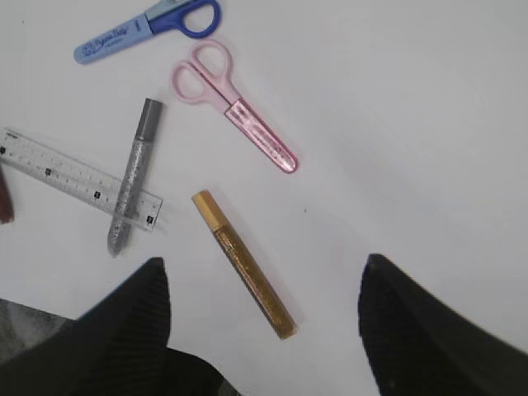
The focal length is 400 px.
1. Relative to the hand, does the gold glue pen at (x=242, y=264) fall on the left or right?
The gold glue pen at (x=242, y=264) lies to the gripper's left.
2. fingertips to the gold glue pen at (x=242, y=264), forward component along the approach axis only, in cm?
The forward distance from the fingertips along the gripper's axis to the gold glue pen at (x=242, y=264) is 15.3 cm.
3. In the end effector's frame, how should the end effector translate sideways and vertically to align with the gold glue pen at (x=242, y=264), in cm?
In the end effector's frame, pointing the fingers straight at the gold glue pen at (x=242, y=264) calls for a shift of 1.2 cm to the left and 11.0 cm down.
